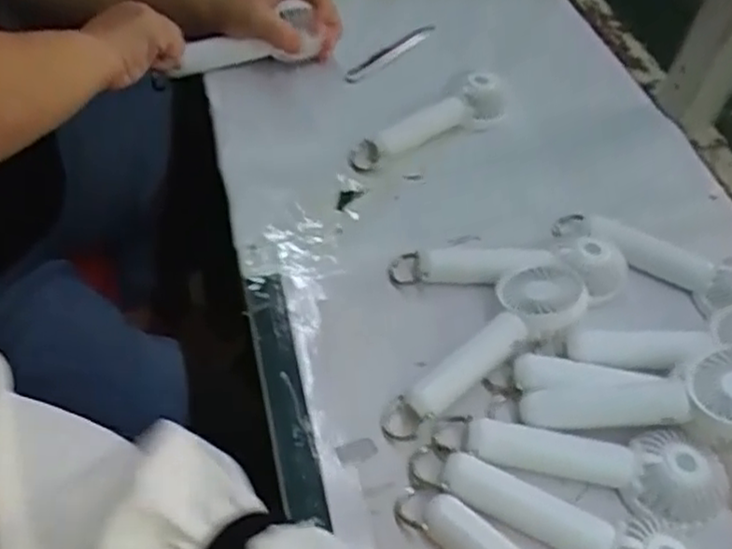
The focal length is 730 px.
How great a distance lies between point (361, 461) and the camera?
42.1cm

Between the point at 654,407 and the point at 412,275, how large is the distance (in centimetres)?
18.1

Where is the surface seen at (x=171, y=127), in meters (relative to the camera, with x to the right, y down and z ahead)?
(-0.202, -0.153, 0.759)

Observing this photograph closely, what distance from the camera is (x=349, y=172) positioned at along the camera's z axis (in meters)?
0.592

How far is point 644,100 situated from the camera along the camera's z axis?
0.701m

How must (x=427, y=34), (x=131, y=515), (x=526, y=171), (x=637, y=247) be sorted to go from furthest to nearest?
1. (x=427, y=34)
2. (x=526, y=171)
3. (x=637, y=247)
4. (x=131, y=515)

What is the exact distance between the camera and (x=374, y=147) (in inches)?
23.61

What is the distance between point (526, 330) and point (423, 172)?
0.190m

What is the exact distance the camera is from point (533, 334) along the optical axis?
1.553 feet

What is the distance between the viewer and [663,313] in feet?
1.787

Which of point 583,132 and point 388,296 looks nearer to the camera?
point 388,296

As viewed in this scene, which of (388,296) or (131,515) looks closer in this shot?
(131,515)

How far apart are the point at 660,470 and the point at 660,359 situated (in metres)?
0.093

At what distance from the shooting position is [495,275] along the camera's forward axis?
50.7 cm

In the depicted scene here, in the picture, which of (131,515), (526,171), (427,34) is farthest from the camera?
(427,34)

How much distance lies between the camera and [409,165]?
606mm

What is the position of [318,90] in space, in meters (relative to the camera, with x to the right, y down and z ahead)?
(-0.044, -0.171, 0.682)

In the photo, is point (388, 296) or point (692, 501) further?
point (388, 296)

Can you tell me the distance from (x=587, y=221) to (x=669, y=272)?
6.9 centimetres

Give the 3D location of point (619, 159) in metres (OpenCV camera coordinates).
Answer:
(0.228, -0.103, 0.658)

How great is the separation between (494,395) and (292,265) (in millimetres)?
168

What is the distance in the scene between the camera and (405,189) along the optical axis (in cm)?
58.5

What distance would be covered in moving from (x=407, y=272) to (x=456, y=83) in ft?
0.737
